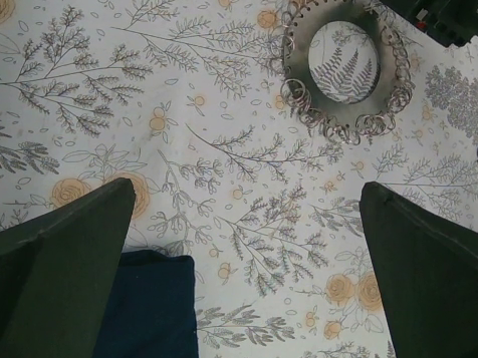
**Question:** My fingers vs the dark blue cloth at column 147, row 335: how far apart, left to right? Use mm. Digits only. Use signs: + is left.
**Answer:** 73

